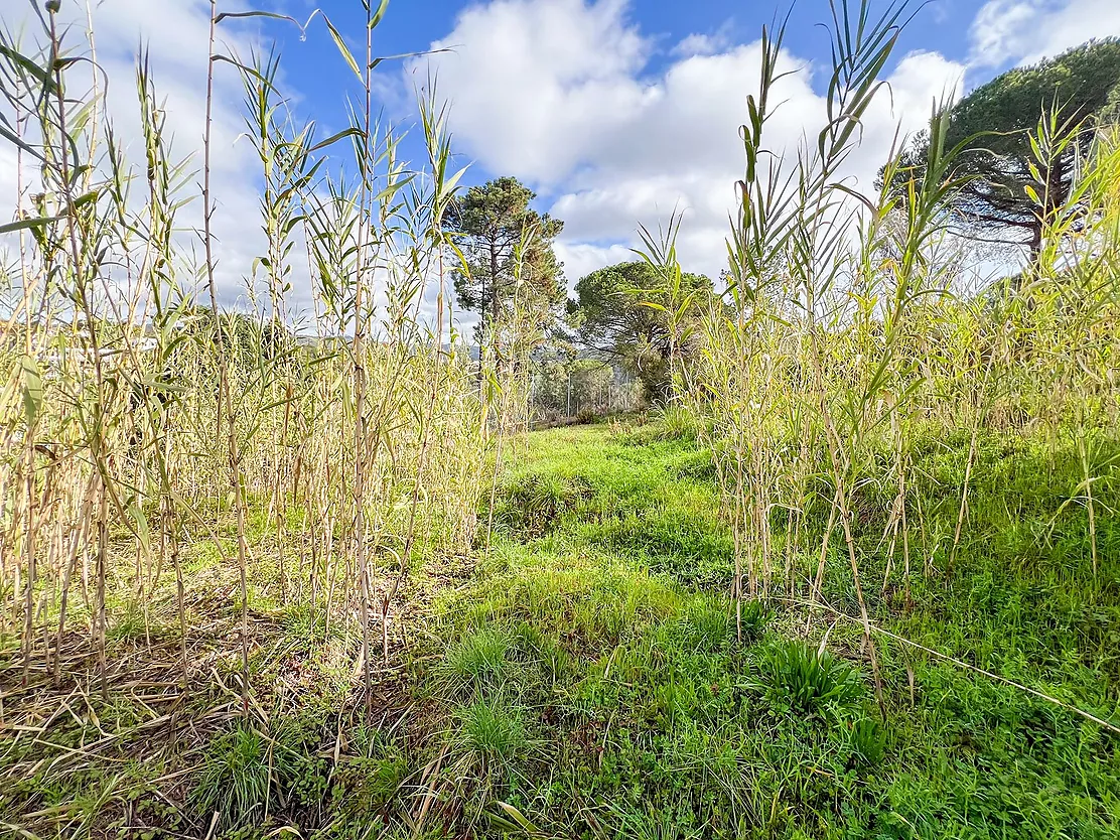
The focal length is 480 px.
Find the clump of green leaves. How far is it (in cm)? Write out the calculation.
Pixel: (234, 778)
Endpoints: (224, 826), (247, 725)
Size in pixels = sqrt((247 - 224)^2 + (826 - 725)^2) = 104 px
Physical size: about 32.0 cm
Depth = focal length * physical size / size in pixels = 480 * 32.0 / 104 = 147.7 cm
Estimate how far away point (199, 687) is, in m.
1.763
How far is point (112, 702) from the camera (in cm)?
166.1
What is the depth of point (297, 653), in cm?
197.7
